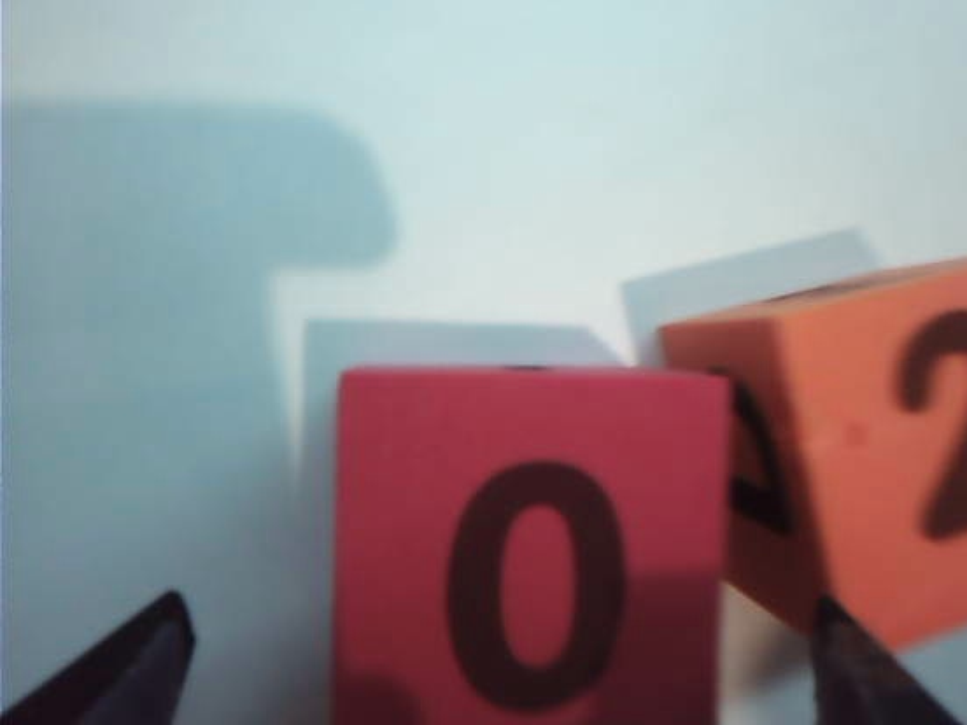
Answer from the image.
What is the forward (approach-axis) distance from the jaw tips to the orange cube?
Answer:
2.4 cm
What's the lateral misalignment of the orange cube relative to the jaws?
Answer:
right 5.8 cm
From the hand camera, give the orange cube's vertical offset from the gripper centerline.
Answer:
up 0.6 cm
